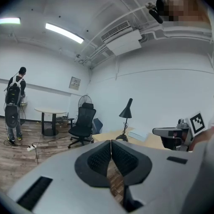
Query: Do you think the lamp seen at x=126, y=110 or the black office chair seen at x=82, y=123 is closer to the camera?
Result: The lamp
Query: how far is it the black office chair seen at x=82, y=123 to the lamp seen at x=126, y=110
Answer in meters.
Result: 1.445 m
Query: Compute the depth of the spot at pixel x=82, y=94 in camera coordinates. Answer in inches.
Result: 120.8 in
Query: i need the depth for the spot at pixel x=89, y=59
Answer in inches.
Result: 97.6 in
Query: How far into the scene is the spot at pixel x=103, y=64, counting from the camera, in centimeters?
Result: 252.3 cm
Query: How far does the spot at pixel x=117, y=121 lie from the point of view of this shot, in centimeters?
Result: 167.1 cm
